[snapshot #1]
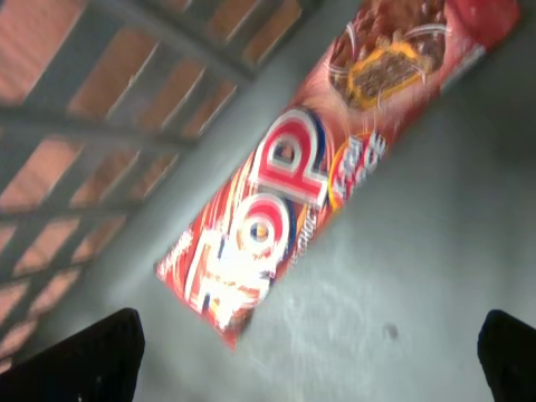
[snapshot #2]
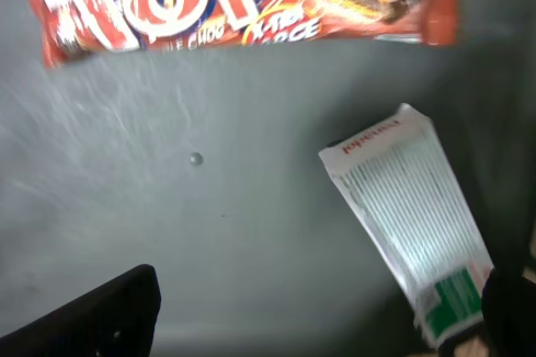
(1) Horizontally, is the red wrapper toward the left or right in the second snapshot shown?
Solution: Left.
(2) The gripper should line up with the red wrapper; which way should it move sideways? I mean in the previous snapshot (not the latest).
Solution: Right.
